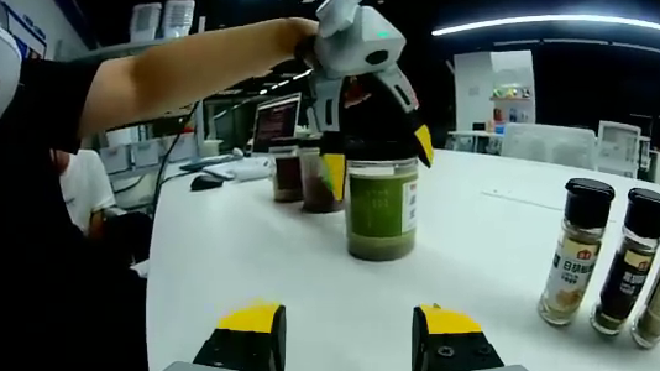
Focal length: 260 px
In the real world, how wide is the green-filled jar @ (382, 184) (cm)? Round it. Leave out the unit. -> 7
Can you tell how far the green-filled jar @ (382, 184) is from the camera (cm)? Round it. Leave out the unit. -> 25
